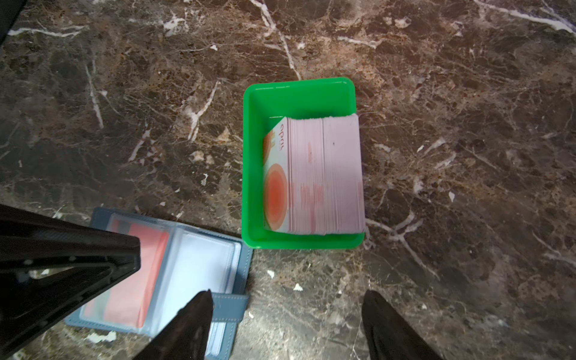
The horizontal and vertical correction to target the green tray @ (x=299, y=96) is 1.2 cm right and 7.3 cm up.
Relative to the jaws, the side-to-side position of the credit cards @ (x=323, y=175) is 2.9 cm right.
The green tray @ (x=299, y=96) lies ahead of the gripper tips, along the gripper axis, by 13.7 cm.
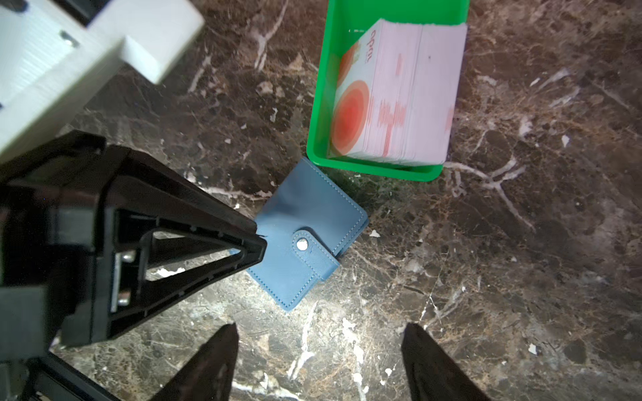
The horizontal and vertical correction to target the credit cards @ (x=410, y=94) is 6.1 cm right and 8.3 cm up.
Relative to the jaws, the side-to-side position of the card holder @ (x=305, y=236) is 1.2 cm left.
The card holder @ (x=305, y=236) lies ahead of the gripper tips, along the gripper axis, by 9.6 cm.
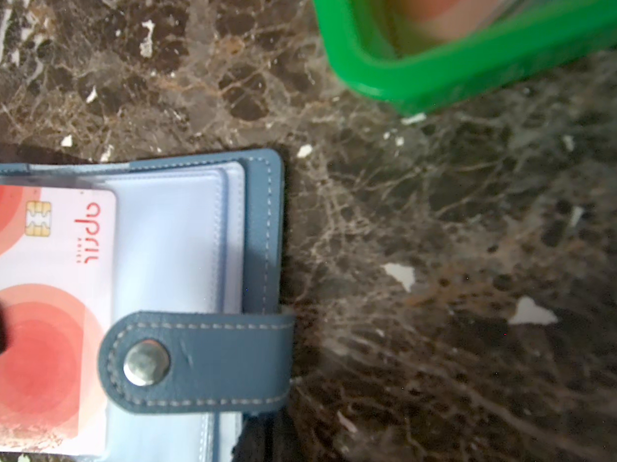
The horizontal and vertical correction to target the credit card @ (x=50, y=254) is 7.2 cm left and 3.4 cm up.
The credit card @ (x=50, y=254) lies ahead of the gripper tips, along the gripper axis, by 3.5 cm.
